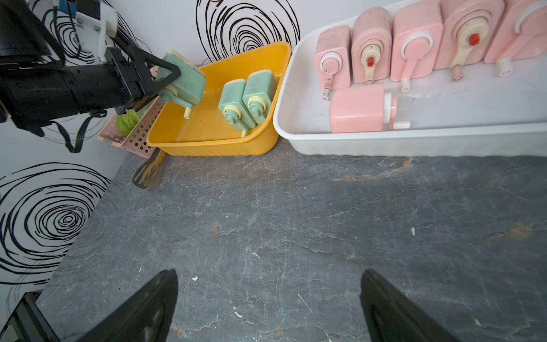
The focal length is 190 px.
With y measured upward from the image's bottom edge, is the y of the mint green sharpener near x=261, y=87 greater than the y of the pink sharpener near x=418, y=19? no
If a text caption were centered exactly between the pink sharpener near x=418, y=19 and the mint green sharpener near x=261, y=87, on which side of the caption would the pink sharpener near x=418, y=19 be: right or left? right
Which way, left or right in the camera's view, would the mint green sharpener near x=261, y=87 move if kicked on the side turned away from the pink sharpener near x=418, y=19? right
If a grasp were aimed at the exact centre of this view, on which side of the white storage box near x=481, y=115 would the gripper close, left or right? left
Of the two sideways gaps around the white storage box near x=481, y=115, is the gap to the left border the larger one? yes
